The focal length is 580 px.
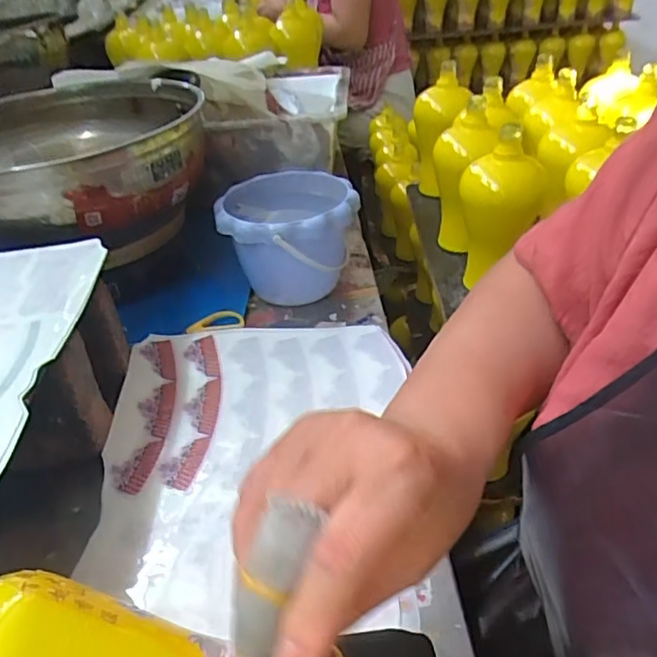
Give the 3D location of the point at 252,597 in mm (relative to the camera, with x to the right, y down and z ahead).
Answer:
(-27, 94, 194)

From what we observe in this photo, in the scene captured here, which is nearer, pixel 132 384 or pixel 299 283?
pixel 132 384

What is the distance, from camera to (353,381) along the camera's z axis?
1.901ft

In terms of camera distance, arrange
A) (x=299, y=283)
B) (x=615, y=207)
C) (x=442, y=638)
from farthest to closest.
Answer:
(x=299, y=283)
(x=442, y=638)
(x=615, y=207)

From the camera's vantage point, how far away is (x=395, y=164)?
1.525 meters

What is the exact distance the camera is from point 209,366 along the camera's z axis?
605 millimetres

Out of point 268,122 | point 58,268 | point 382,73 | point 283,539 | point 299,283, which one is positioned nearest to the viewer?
point 283,539

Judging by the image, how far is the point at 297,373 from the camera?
58.4 centimetres

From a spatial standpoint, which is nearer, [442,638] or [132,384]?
[442,638]

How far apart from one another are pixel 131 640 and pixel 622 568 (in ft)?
0.636

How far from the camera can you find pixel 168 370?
60.2 cm

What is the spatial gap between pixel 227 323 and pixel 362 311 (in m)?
0.156

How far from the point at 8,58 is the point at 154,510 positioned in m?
1.106

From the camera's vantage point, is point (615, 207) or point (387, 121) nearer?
point (615, 207)

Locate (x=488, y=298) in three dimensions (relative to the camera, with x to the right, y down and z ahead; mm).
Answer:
(101, -18, 379)

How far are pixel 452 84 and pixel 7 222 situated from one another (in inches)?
29.71

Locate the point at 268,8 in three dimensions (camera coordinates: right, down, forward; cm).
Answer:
(-24.1, -123.9, 244.6)

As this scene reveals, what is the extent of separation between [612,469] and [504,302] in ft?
0.485

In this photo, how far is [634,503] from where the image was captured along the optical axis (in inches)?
8.91

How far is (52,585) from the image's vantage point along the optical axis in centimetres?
21.9

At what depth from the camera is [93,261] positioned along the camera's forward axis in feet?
1.701

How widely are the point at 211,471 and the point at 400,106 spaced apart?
6.239 feet

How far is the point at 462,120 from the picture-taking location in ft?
2.754
